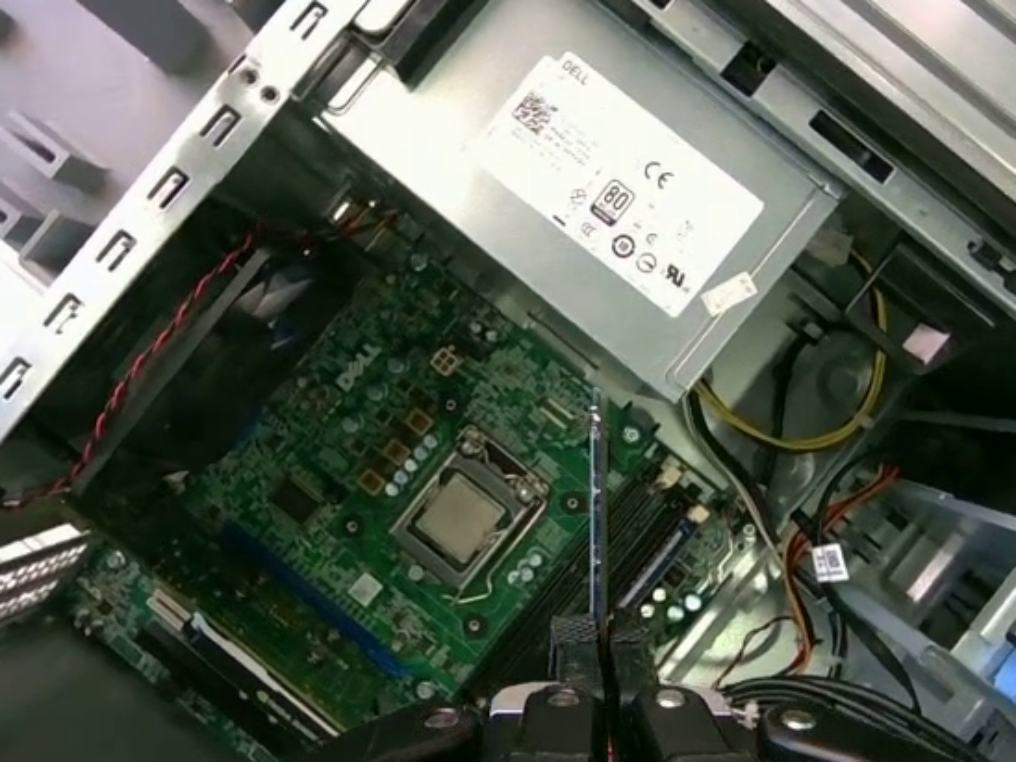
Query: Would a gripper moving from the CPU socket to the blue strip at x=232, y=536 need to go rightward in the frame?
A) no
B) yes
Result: A)
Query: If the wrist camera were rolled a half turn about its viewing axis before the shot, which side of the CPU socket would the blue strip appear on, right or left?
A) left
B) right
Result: B)
